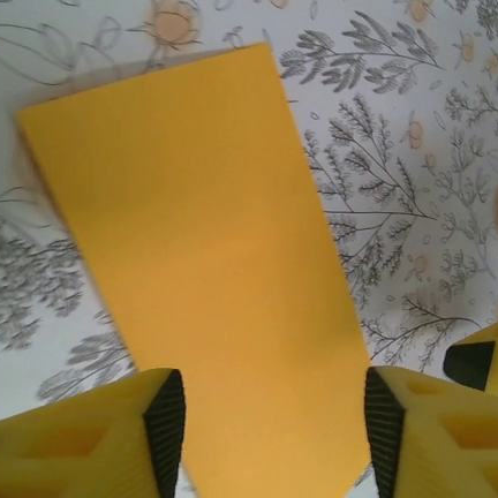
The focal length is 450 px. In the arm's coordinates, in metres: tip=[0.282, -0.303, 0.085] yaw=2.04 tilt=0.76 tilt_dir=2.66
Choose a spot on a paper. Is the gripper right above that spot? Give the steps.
Paper: pixel (200, 279)
Going straight down, the gripper lands at: (145, 321)
Error right in the picture ≈ 0.021 m
Error up in the picture ≈ 0.012 m
Picture right, in the arm's axes = (cos(yaw), sin(yaw)) = (cos(2.04), sin(2.04)) = (-0.452, 0.892)
Picture up, in the arm's axes = (-sin(yaw), cos(yaw)) = (-0.892, -0.452)
Move = error right × picture right + error up × picture up = 0.021 × (-0.452, 0.892) + 0.012 × (-0.892, -0.452) = (-0.020, 0.013) m
Target = tip + move = (0.282, -0.303) + (-0.020, 0.013) = (0.262, -0.290) m
Length of the move = √((-0.020)² + 0.013²) = 0.024 m
Lined up (within 0.02 m)? 0.024 ≥ 0.02, so no
